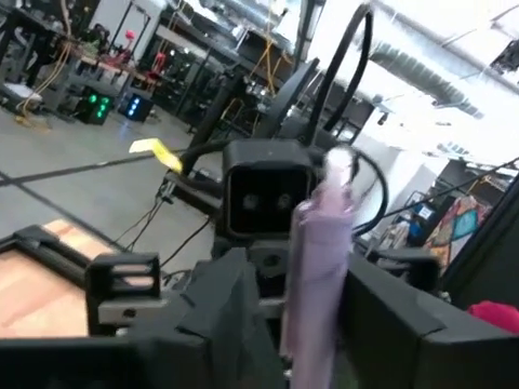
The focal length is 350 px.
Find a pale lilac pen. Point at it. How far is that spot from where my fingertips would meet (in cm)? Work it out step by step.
Where the fingertips would meet: at (283, 259), depth ≈ 11.0 cm
Pale lilac pen: at (324, 215), depth ≈ 8.4 cm
Forward = object depth − fingertip depth = 8.4 − 11.0 = -2.6 cm
Right of the fingertips ≈ 0.8 cm
Down from the fingertips ≈ -1.5 cm
Distance = √(forward² + right² + down²) = √((-2.6)² + 0.8² + (-1.5)²) = 3.1 cm
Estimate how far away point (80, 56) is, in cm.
438.6
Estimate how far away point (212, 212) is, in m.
1.148
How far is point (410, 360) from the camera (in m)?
0.060
